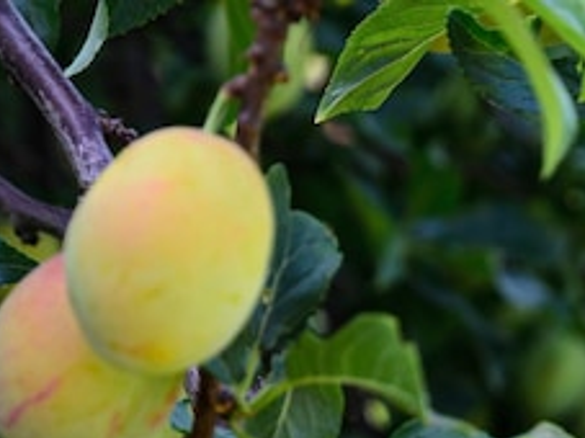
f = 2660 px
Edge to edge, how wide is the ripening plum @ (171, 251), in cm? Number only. 3.7
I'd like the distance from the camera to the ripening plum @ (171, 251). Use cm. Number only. 48.1
